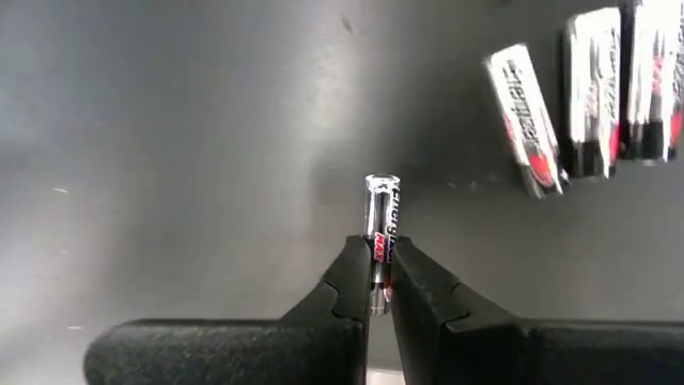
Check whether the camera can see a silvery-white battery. yes
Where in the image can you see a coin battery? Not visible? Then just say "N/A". N/A
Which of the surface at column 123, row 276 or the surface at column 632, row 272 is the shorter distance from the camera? the surface at column 632, row 272
